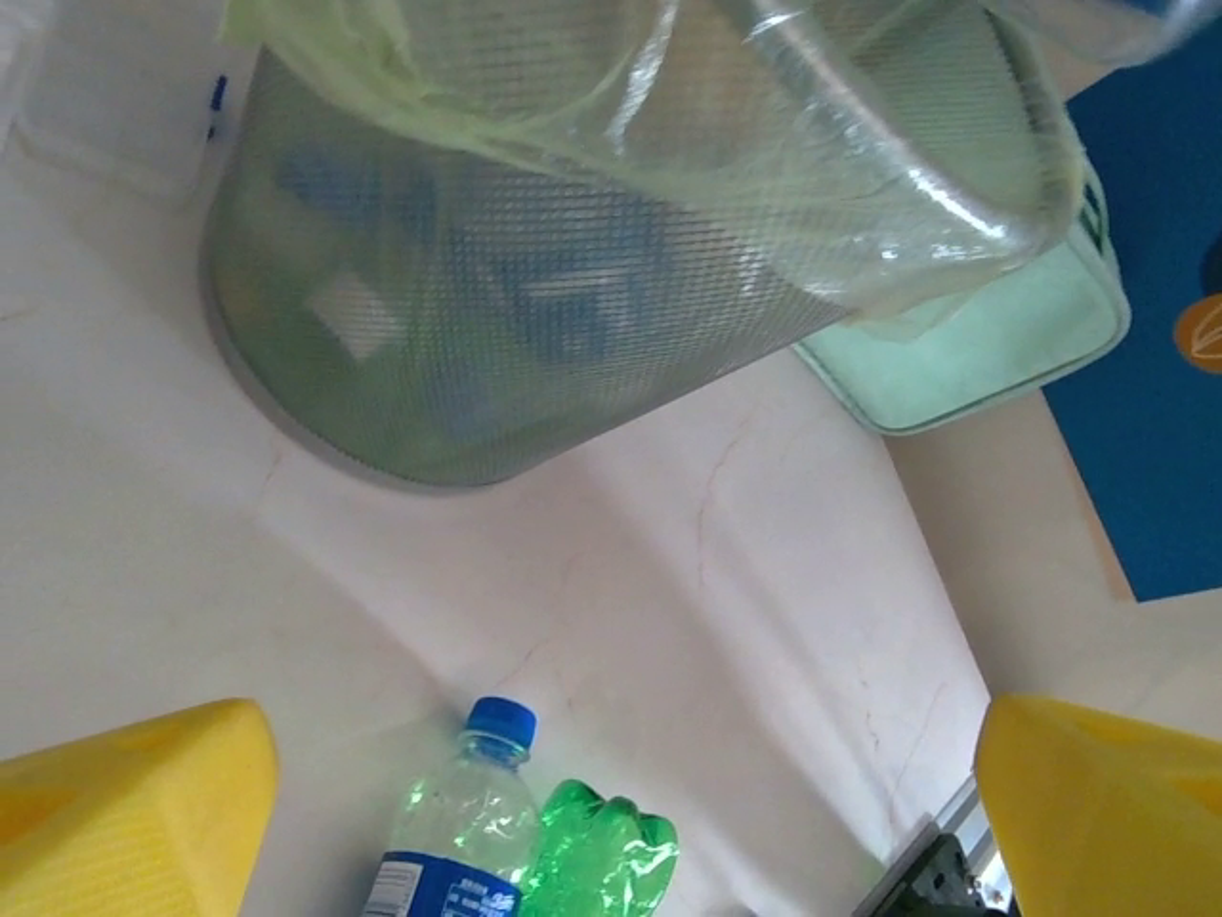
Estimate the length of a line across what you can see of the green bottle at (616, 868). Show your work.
Actual span: about 5.8 cm
Edges: (539, 845), (669, 884)
Apparent span = sqrt((669 - 539)^2 + (884 - 845)^2) = 136 px
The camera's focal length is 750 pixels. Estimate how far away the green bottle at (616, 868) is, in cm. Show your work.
Distance from the camera = focal length * actual span / apparent span = 750 * 5.8 / 136 = 32.0 cm
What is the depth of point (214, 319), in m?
0.335
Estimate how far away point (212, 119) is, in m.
0.366
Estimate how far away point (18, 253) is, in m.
0.296
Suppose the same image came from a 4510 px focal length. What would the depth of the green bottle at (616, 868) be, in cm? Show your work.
Distance from the camera = focal length * actual span / apparent span = 4510 * 5.8 / 136 = 192.3 cm
